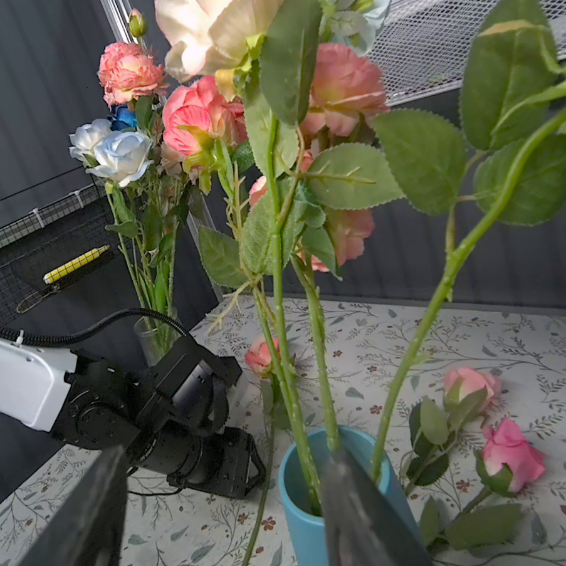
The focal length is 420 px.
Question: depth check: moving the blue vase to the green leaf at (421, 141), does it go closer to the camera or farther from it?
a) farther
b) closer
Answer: b

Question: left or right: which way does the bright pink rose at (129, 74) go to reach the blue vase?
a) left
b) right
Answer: b

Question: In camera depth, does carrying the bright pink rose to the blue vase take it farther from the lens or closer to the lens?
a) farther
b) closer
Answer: b

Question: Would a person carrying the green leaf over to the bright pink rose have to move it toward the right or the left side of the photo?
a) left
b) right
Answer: a

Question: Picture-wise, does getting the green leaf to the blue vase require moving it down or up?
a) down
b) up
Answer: a

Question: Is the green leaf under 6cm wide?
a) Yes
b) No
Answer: a

